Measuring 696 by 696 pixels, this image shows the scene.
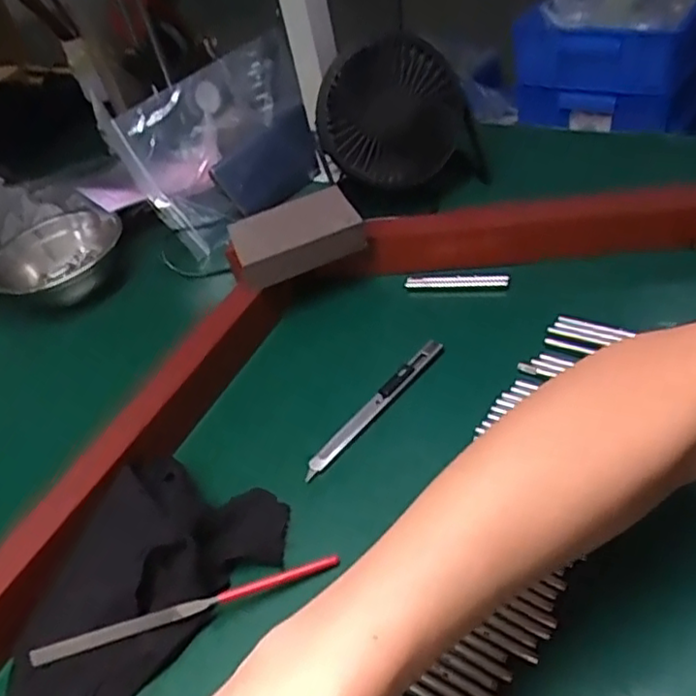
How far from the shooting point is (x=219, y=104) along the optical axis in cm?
71.1

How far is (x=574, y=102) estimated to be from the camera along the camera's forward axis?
128.6cm

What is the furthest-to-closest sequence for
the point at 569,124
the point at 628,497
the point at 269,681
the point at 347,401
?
the point at 569,124 > the point at 347,401 > the point at 628,497 > the point at 269,681

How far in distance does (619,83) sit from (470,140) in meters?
0.711

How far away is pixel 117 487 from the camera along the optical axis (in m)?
0.403

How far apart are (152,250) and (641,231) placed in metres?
0.419

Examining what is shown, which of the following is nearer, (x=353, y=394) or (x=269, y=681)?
(x=269, y=681)

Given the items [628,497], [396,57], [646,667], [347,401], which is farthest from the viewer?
[396,57]

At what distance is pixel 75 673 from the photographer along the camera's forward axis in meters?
0.328

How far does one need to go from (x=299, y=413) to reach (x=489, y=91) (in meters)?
1.975

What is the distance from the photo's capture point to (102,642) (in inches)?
13.14

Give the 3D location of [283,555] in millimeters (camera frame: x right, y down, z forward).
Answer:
(-36, 117, 373)

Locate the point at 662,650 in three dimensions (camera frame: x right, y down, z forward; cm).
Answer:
(14.2, 13.6, 29.8)

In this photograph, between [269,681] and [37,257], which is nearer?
[269,681]

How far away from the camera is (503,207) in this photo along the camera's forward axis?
50.1 centimetres

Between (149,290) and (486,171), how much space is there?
0.344m

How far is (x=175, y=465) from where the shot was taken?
15.87 inches

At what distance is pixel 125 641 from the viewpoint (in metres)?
0.336

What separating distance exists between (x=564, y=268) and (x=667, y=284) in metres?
0.073

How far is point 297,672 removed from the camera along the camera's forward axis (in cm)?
21.1

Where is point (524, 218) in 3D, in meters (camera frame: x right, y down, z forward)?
(0.132, -0.097, 0.496)

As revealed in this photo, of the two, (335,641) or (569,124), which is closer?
(335,641)

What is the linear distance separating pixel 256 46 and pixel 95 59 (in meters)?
0.251
